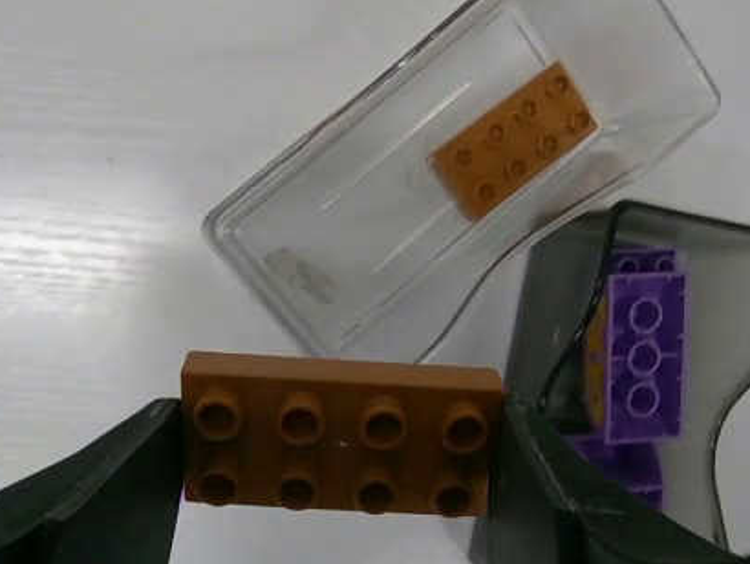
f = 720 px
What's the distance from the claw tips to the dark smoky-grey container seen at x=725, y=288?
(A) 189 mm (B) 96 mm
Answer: A
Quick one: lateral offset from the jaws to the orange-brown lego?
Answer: 7 mm to the right.
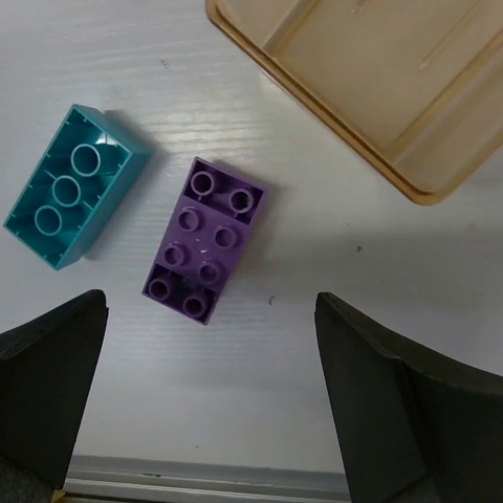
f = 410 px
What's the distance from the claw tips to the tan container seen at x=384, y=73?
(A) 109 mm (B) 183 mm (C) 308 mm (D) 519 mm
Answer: A
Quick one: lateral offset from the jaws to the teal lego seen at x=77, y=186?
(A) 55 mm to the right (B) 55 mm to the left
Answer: B
